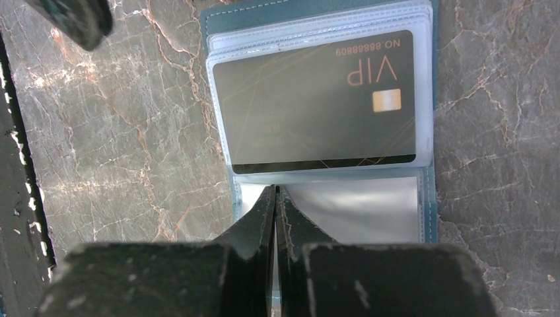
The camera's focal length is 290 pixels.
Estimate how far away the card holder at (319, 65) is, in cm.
12.9
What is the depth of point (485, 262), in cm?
13.6
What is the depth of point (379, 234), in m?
0.142
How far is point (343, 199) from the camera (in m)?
0.141
